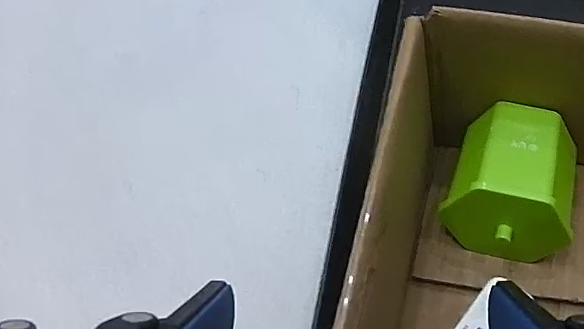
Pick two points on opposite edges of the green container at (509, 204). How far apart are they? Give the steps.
True size ~ 4.9 cm
Edge pixels: (455, 169), (573, 193)
Size in the image = sqrt((573 - 455)**2 + (193 - 169)**2) = 120 px
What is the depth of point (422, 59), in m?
0.21
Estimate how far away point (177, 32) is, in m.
0.36
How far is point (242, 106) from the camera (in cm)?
32.2
